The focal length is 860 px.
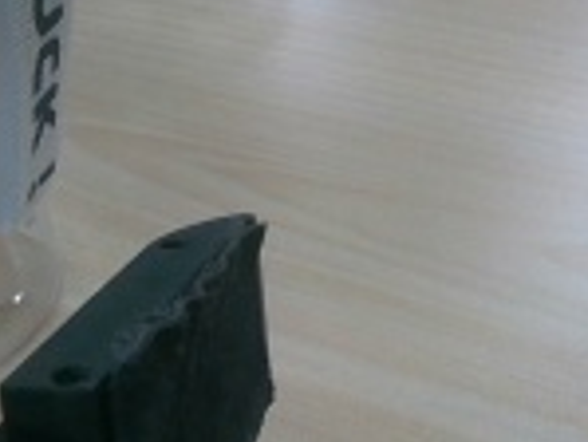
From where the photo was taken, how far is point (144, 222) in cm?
23.2

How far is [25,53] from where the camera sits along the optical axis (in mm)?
165

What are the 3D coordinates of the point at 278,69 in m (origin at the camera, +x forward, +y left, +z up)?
(0.302, 0.004, 0.052)

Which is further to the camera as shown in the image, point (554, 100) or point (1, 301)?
point (554, 100)

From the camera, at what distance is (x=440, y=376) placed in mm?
180

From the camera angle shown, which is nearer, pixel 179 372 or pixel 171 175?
pixel 179 372

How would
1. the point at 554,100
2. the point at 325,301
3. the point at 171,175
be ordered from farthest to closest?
the point at 554,100
the point at 171,175
the point at 325,301

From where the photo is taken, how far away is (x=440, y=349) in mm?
186

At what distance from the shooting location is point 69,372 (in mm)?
69

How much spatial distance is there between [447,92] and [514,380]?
0.131 metres

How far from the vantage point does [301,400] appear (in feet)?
0.585

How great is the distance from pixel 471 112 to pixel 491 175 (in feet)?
0.123

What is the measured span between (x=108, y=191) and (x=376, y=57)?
110 millimetres

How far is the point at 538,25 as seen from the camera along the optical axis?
0.324 meters

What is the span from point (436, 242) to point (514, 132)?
0.062m

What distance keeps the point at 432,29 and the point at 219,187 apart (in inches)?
4.97

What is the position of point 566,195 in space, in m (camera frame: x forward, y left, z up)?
(0.229, -0.075, 0.007)

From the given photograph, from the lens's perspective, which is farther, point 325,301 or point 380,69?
point 380,69

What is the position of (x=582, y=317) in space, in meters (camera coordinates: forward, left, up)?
(0.190, -0.066, -0.023)

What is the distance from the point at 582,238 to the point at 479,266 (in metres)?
0.030

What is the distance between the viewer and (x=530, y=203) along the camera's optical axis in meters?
0.228

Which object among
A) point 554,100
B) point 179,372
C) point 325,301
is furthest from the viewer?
point 554,100

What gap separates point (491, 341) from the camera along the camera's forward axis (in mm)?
187
